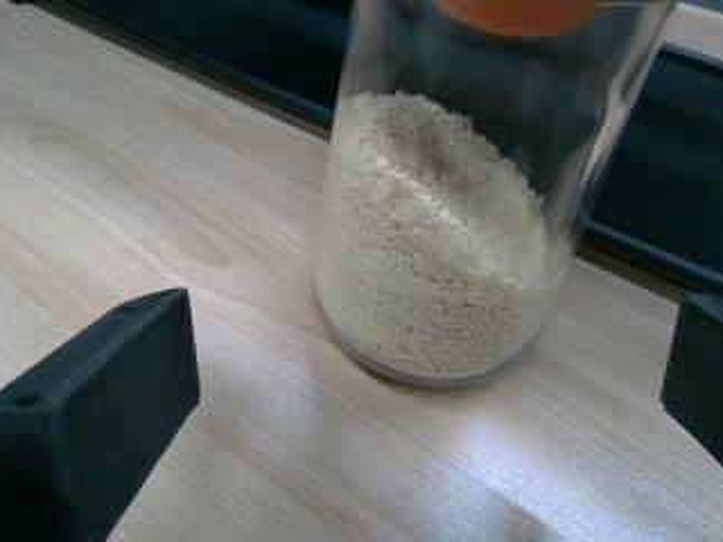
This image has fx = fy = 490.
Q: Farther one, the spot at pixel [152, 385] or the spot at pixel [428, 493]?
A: The spot at pixel [428, 493]
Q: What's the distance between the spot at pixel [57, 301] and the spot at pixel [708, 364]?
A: 0.209 m
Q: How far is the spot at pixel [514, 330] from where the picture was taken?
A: 0.157 m
